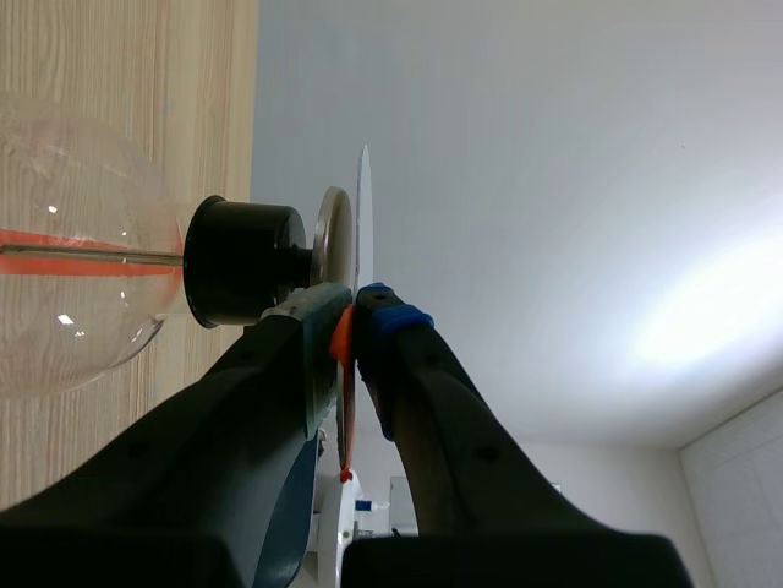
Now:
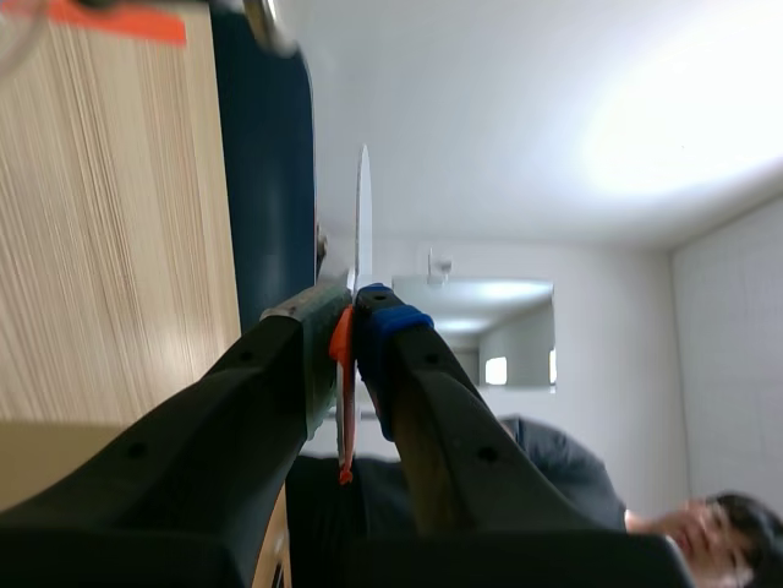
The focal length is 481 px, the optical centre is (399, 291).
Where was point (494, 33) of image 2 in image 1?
[485, 252]
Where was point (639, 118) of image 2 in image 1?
[623, 321]
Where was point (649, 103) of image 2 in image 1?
[629, 309]
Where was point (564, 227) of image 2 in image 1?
[566, 423]
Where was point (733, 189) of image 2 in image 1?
[727, 385]
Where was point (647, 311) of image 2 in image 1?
[667, 516]
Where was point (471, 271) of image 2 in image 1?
hidden
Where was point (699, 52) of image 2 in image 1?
[664, 267]
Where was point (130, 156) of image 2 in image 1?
[171, 372]
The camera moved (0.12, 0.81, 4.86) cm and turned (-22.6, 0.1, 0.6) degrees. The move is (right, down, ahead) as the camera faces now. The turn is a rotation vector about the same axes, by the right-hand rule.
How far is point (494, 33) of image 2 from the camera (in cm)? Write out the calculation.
Same point in image 1: (485, 252)
Lens distortion: small
With the camera's turn undone = (485, 252) rotated by (22.6, -0.1, -0.6) degrees = (493, 42)
Disparity in y = 42 - 33 = 9 px, too small to triangulate
Estimated depth ≈ 119.4 cm
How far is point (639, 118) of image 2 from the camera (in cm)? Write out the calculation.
Same point in image 1: (623, 321)
Lens distortion: small
With the camera's turn undone = (623, 321) rotated by (22.6, -0.1, -0.6) degrees = (634, 123)
Disparity in x = 634 - 639 = -5 px, too small to triangulate
Estimated depth ≈ 154.5 cm
